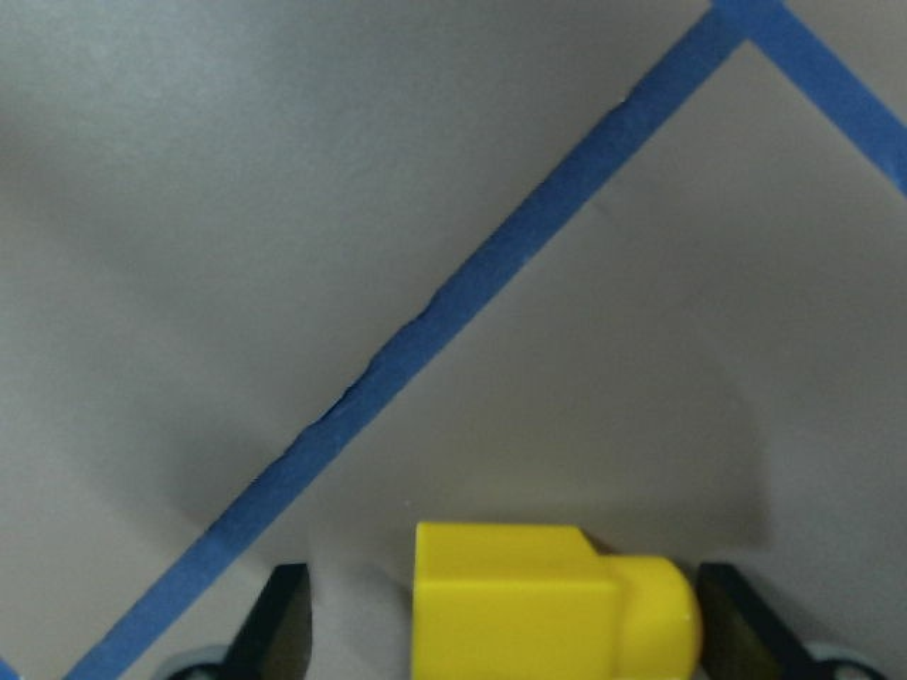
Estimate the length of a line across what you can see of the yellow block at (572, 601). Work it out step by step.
True span: about 5.7 cm
Edges: (414, 601), (695, 601)
Span in pixels = 695 - 414 = 281 px
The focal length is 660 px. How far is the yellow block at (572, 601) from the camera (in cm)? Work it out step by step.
Distance from the camera = focal length * true span / span in pixels = 660 * 5.7 / 281 = 13.4 cm
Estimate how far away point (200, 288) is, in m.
0.156
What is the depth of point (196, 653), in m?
0.164
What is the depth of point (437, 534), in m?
0.147
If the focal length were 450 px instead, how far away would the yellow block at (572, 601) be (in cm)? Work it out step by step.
Distance from the camera = focal length * true span / span in pixels = 450 * 5.7 / 281 = 9.1 cm
